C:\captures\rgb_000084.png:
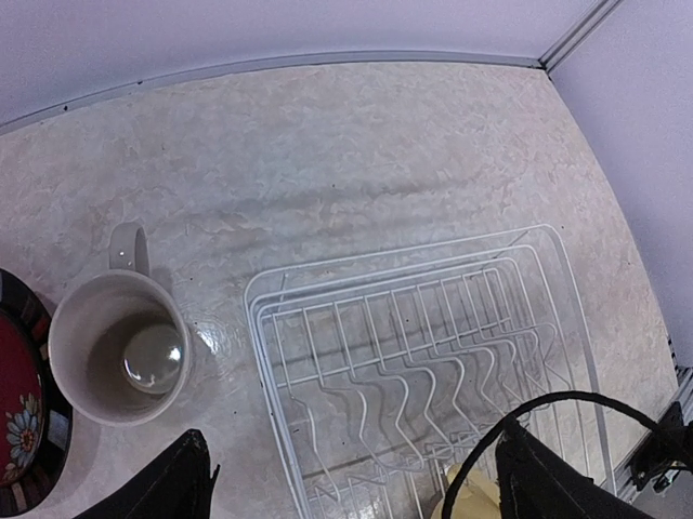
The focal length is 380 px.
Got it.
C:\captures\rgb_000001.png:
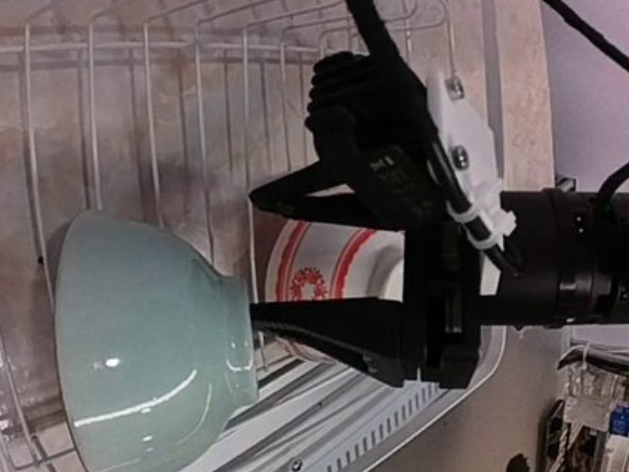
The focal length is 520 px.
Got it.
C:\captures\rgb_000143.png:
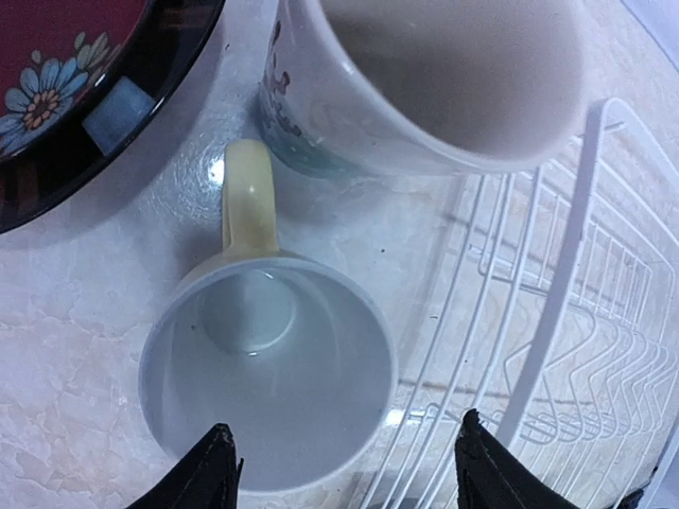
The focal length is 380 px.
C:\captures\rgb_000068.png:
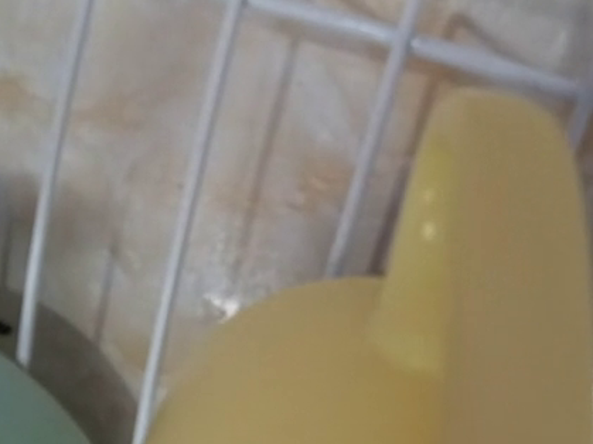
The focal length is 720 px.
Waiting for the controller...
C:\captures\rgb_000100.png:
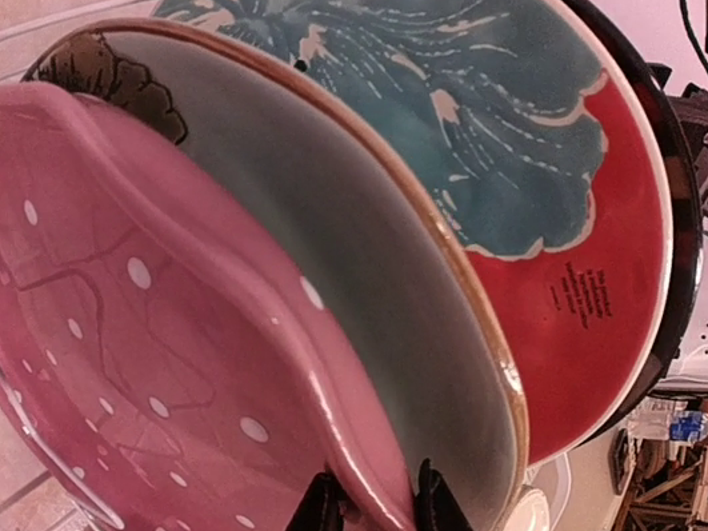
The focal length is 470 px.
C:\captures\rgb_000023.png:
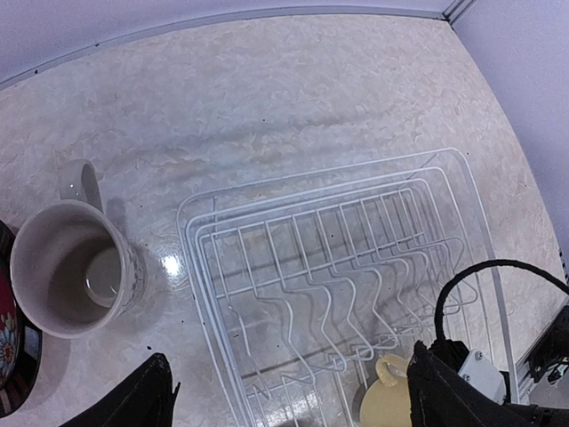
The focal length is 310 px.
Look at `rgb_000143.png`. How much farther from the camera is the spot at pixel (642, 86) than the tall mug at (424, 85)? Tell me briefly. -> I'd say 16.0 cm.
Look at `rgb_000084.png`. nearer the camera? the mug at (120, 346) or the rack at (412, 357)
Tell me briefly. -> The mug, I think.
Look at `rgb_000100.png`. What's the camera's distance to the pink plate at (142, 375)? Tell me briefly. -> Around 11.3 cm.
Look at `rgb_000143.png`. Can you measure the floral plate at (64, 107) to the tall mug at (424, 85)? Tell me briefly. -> Around 15.4 cm, point to point.
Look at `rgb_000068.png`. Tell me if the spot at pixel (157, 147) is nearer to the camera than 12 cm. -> no
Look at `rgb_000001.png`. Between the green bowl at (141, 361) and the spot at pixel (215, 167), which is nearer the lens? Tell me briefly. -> The green bowl at (141, 361) is closer to the camera.
